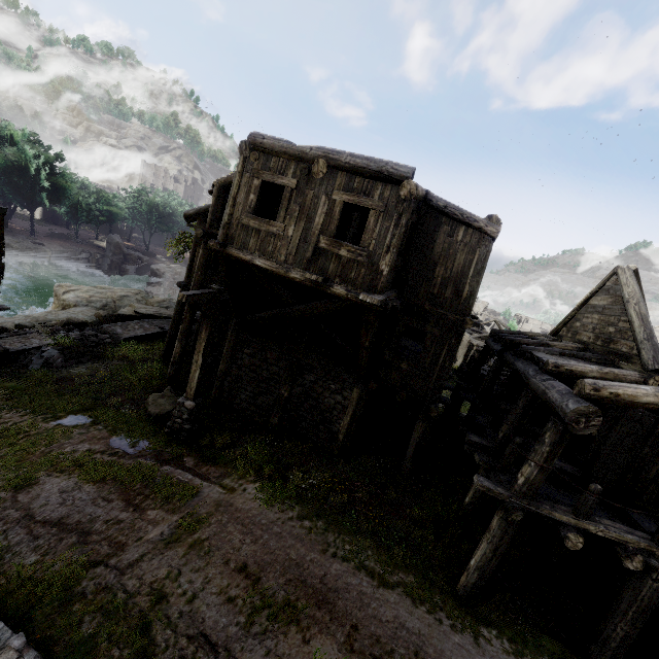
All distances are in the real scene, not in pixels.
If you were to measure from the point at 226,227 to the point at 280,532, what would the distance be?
774cm

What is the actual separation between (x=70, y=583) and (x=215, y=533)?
2.41 metres

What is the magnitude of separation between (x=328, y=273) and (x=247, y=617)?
701 cm

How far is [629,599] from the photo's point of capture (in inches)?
238

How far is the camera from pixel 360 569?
691 centimetres

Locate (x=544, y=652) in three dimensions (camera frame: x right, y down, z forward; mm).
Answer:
(4154, 6246, 6375)

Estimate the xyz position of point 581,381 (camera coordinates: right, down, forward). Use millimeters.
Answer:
(5020, 1037, 6570)

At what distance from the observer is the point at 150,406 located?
11.2 metres

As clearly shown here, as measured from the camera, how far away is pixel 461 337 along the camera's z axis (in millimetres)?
9781

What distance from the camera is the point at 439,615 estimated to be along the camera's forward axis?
21.0ft

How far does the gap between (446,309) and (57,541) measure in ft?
33.6

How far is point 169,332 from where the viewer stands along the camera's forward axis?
1593 centimetres

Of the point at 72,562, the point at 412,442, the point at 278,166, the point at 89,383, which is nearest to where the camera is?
the point at 72,562

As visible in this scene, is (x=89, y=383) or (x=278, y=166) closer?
(x=278, y=166)

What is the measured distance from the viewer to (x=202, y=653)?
195 inches

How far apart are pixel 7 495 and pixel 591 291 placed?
18.5 meters

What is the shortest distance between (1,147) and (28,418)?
158 ft

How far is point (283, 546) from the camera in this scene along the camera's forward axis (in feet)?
23.1

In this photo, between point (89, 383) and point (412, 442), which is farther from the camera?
point (89, 383)

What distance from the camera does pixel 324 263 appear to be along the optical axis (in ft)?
27.4

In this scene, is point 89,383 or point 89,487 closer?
point 89,487

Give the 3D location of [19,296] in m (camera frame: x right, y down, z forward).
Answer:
(-27.40, -2.95, 29.08)

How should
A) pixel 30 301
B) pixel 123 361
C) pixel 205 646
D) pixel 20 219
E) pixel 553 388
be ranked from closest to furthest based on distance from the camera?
1. pixel 205 646
2. pixel 553 388
3. pixel 123 361
4. pixel 30 301
5. pixel 20 219
